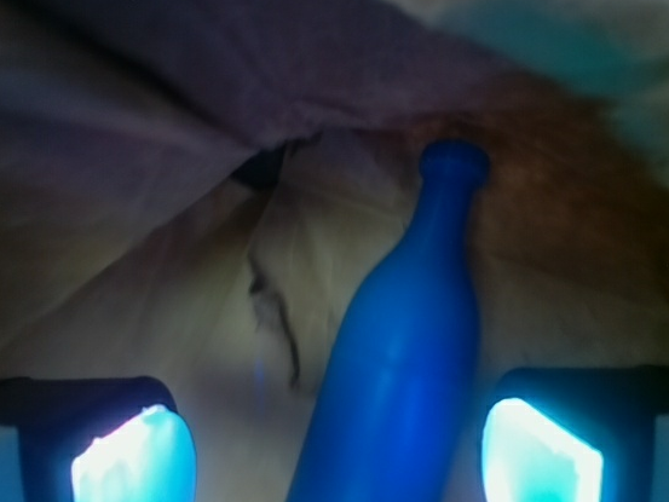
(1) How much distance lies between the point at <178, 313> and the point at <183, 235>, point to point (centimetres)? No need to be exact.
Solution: 2
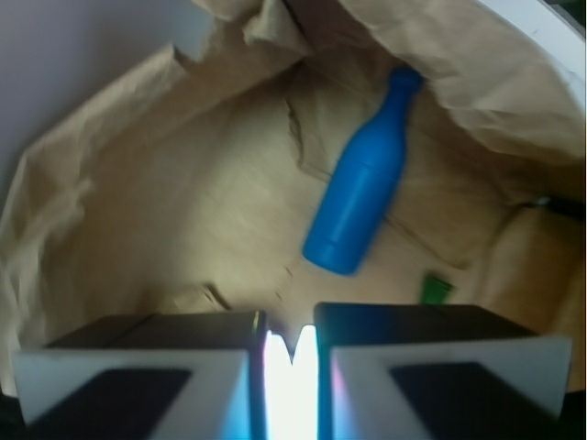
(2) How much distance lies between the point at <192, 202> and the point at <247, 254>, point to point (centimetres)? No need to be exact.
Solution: 5
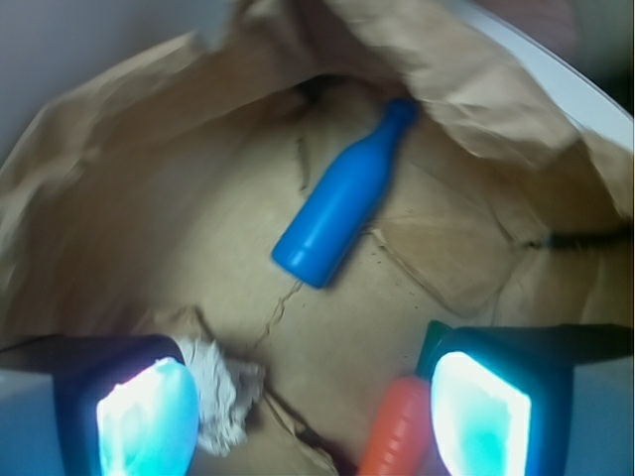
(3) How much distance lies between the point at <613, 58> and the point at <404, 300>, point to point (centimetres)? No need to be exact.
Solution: 35
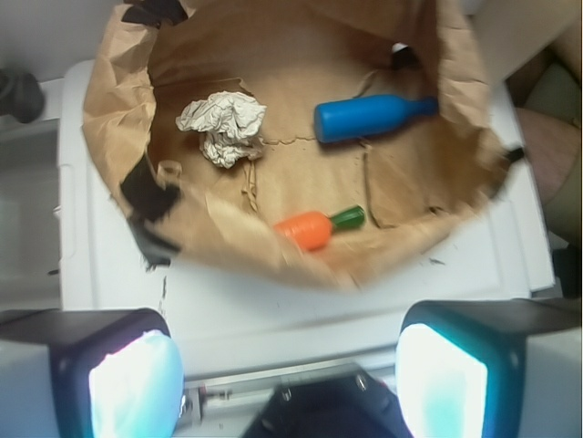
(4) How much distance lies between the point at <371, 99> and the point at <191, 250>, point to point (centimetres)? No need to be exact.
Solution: 20
